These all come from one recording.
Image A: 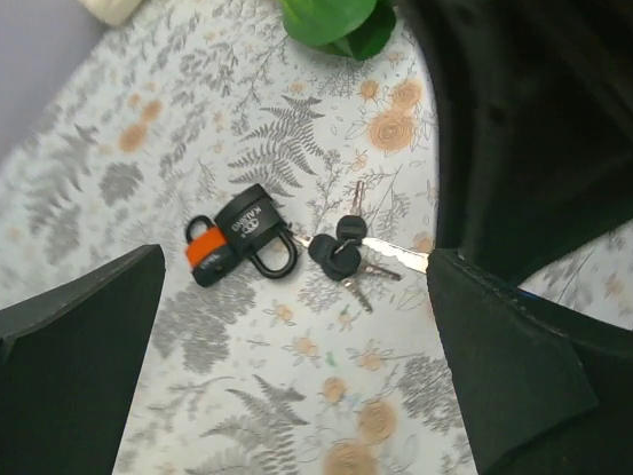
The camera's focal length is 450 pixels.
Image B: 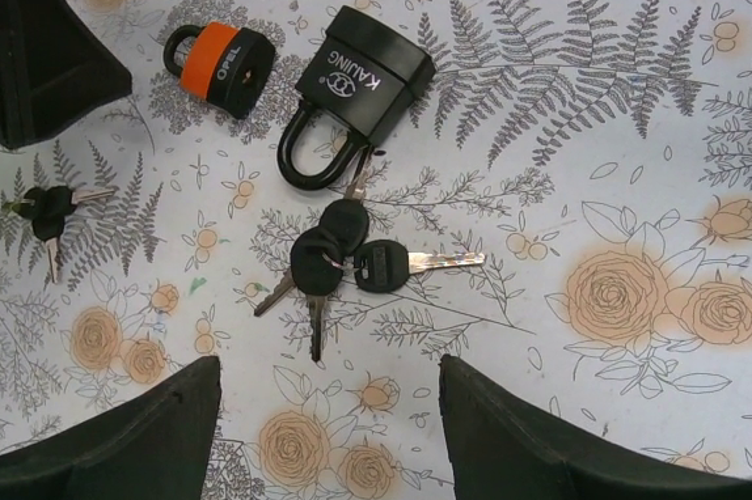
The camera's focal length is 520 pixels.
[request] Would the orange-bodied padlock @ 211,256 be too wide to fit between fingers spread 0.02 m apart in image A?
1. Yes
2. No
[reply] 1
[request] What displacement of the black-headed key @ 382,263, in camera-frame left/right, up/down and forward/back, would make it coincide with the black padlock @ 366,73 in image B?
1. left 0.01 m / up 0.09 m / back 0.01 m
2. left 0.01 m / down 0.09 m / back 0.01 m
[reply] 1
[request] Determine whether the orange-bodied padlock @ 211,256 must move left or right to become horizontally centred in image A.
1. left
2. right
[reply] 2
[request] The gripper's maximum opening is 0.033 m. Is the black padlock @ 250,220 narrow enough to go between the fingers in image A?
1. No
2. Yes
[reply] 1
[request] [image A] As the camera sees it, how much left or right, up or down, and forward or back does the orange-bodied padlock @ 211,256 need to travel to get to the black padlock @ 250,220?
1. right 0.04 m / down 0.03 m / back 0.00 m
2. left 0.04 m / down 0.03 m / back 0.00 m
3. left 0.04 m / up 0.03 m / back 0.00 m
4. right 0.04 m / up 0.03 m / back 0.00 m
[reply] 4
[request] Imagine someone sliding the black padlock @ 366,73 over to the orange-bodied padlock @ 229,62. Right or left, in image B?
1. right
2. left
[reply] 2
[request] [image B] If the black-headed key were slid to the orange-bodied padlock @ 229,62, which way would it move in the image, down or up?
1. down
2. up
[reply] 2
